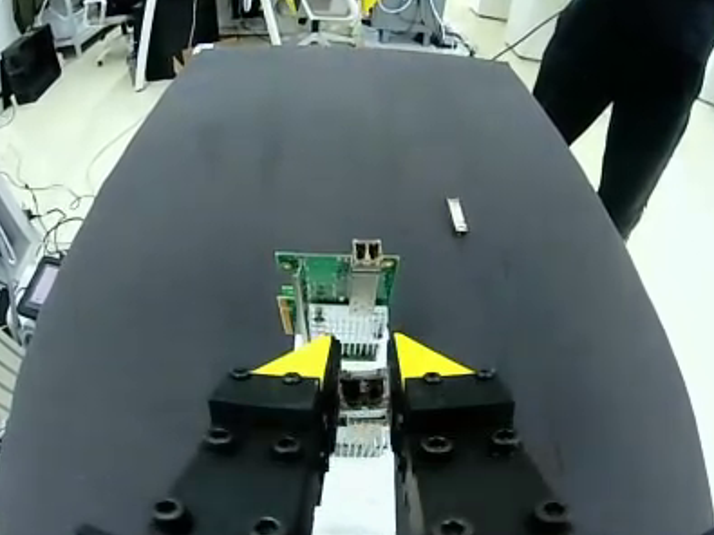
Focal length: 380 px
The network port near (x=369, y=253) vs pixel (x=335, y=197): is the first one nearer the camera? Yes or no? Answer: yes
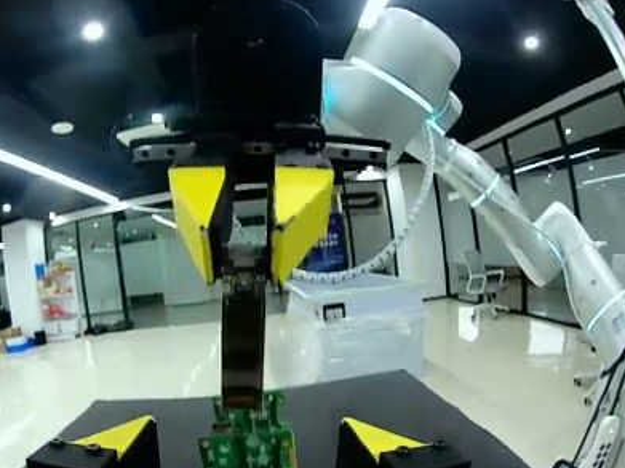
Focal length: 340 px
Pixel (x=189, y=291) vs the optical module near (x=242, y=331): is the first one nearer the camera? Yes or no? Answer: no
